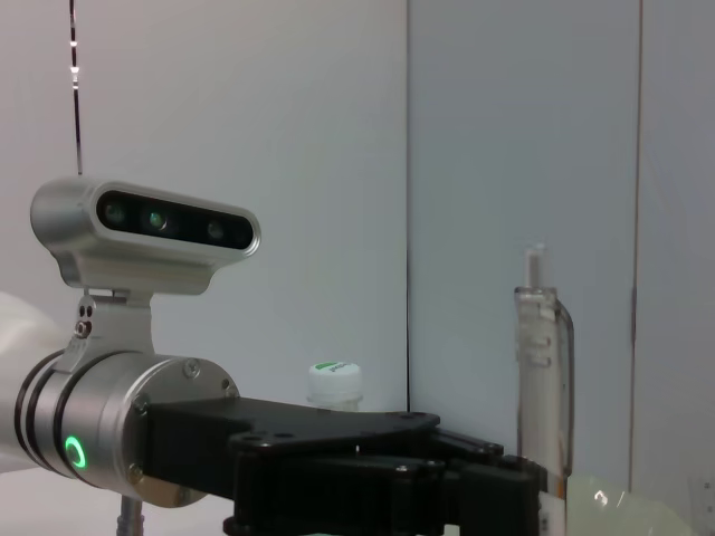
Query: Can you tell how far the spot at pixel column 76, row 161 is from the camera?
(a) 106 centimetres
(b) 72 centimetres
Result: b
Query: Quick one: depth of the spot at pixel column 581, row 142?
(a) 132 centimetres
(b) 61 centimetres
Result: b
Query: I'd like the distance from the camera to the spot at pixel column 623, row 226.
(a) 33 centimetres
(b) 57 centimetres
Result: b
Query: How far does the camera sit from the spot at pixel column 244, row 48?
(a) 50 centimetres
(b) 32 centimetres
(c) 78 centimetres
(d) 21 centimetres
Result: c
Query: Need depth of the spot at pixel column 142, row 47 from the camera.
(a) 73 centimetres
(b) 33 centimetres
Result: a
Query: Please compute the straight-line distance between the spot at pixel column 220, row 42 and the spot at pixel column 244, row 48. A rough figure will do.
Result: 3 centimetres.
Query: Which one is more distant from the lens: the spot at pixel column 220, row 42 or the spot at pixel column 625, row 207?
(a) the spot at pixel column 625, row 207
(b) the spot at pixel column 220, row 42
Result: b
